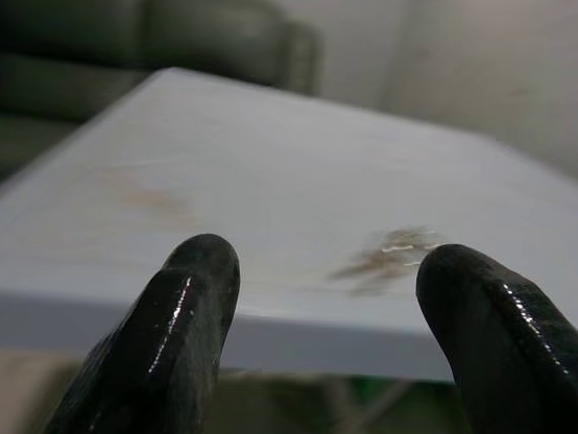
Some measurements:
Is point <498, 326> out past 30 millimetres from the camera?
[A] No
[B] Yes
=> B
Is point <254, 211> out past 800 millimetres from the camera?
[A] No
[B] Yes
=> A
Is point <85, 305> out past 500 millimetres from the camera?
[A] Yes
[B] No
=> B
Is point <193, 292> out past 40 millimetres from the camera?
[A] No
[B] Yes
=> B
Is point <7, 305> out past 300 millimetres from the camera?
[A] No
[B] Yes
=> A
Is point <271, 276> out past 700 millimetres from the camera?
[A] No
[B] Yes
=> A
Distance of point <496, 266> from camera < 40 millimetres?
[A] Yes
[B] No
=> B
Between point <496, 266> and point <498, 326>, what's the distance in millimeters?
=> 15 millimetres.
